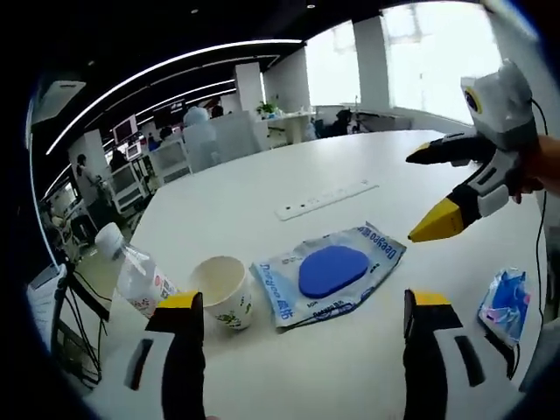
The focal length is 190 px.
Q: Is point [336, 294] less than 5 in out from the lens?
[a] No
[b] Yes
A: [a]
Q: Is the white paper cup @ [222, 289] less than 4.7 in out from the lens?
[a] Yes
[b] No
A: [b]
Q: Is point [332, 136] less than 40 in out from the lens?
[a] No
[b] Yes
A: [a]
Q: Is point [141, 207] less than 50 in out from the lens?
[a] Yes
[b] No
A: [b]
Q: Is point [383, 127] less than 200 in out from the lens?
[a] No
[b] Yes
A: [b]
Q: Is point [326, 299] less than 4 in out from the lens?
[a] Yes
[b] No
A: [b]
